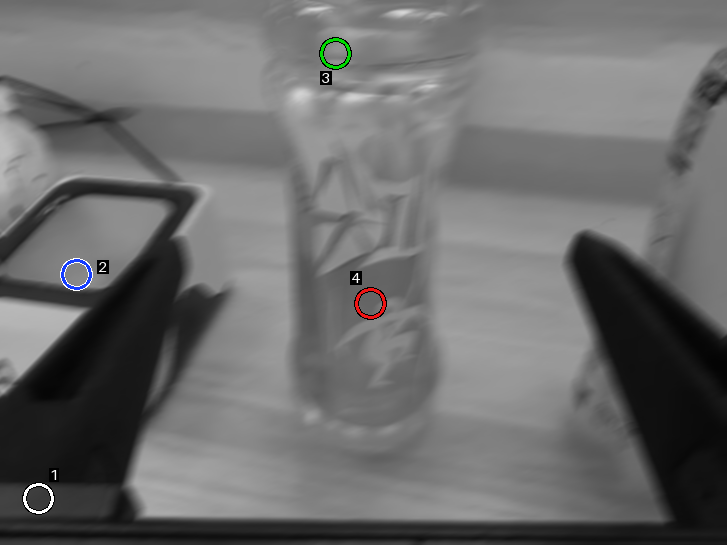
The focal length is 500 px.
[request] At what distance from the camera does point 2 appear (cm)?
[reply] 22.0
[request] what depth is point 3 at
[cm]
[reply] 11.6
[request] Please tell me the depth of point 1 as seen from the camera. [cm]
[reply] 5.8
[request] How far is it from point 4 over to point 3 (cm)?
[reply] 8.0
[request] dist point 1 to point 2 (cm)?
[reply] 18.8
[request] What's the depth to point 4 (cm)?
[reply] 16.5
